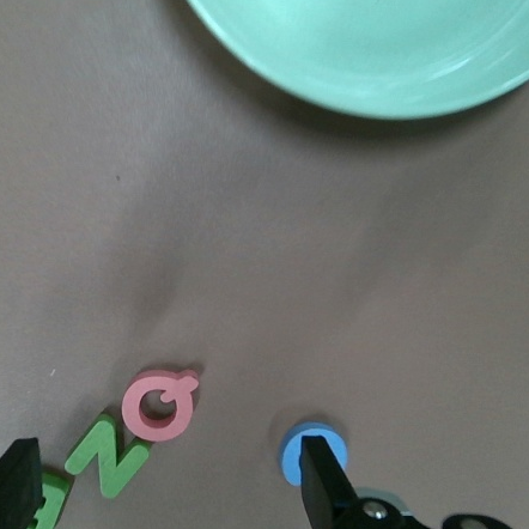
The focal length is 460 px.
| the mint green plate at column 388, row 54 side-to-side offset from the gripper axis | Right by 4 in. |
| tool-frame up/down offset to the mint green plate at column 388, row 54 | Up by 6 in. |
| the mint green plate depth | 8 in. |
